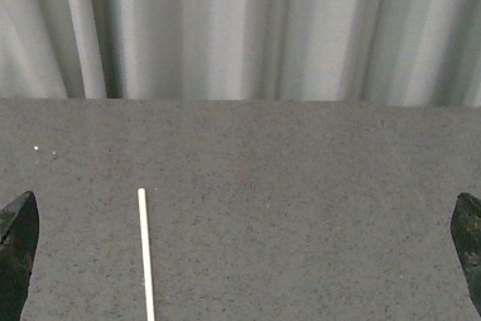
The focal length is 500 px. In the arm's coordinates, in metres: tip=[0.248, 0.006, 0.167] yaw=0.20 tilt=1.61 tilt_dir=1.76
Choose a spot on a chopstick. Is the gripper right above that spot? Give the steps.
Chopstick: at (148, 288)
Spot straight below the gripper: below the picture
Offset right in the picture: about -0.050 m
Offset up in the picture: about 0.216 m
Picture right, in the arm's axes = (cos(yaw), sin(yaw)) = (cos(0.20), sin(0.20)) = (0.980, 0.199)
Picture up, in the arm's axes = (-sin(yaw), cos(yaw)) = (-0.199, 0.980)
Move = offset right * picture right + offset up * picture up = -0.050 * (0.980, 0.199) + 0.216 * (-0.199, 0.980) = (-0.092, 0.202) m
New position = tip + move = (0.248, 0.006) + (-0.092, 0.202) = (0.156, 0.208) m
Length of the move = sqrt((-0.092)^2 + 0.202^2) = 0.222 m
Lined up (within 0.02 m)? 0.222 >= 0.02, so no
